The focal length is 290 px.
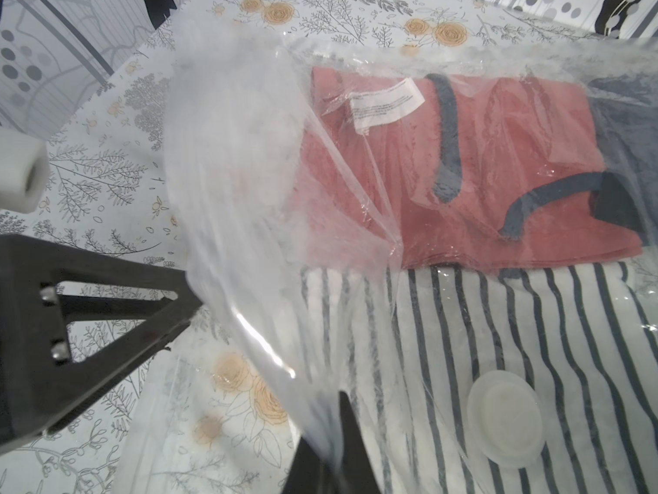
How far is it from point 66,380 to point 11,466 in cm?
21.3

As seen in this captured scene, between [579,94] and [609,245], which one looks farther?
[579,94]

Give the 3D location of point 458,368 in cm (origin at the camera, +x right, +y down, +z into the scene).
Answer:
(9.8, 8.5, 22.2)

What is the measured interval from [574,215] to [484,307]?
4.35 inches

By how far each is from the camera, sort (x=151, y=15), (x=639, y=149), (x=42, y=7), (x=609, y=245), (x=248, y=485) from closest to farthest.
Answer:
1. (x=248, y=485)
2. (x=609, y=245)
3. (x=639, y=149)
4. (x=42, y=7)
5. (x=151, y=15)

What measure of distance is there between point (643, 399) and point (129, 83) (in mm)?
552

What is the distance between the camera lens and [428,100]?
0.276 meters

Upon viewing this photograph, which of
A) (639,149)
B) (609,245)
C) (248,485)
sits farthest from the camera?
(639,149)

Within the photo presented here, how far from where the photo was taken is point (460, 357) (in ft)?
0.736

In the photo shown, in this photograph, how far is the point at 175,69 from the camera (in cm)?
33.8

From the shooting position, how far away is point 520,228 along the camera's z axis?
242 mm

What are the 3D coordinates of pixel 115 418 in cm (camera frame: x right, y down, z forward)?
(-16.1, 12.1, 22.2)

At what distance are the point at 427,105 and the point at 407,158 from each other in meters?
0.063

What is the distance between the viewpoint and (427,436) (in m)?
0.209

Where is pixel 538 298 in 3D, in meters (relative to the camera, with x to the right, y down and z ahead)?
(0.168, 0.039, 0.235)

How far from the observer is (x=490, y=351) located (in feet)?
0.738

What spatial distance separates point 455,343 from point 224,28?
0.409 meters

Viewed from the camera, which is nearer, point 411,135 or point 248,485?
point 248,485

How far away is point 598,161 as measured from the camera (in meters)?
0.258

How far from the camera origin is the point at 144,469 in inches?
8.30

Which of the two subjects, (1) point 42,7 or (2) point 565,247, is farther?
(1) point 42,7

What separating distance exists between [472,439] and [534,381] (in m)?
0.062

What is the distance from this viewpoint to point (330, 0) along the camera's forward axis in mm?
363
